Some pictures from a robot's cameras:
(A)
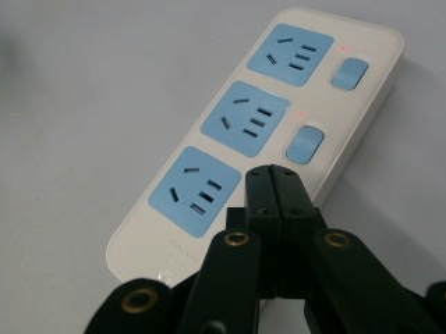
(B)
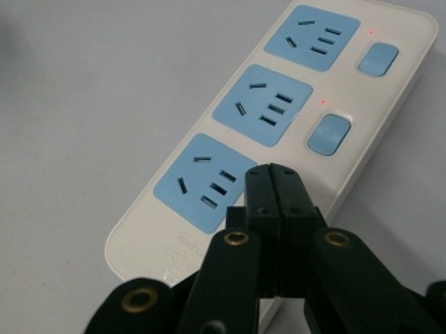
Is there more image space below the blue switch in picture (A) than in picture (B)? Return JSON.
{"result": "no"}

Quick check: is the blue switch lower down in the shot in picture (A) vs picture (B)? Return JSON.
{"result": "yes"}

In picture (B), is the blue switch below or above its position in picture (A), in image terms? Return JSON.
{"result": "above"}

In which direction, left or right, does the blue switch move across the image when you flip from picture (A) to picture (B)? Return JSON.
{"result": "right"}

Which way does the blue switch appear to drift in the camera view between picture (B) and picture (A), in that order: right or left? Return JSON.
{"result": "left"}

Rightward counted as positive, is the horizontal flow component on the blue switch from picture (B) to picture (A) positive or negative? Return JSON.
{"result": "negative"}

